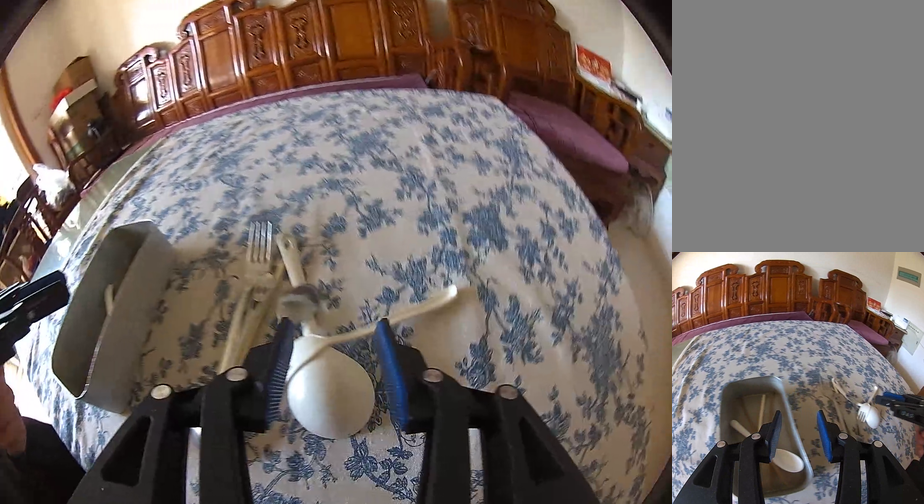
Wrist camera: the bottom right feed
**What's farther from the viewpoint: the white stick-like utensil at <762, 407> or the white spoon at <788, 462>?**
the white stick-like utensil

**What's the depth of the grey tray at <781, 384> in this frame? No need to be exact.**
approx. 23 cm

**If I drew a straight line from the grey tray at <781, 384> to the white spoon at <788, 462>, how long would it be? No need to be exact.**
approx. 14 cm

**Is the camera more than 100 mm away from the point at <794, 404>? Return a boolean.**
true

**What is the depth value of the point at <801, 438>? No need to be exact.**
approx. 20 cm

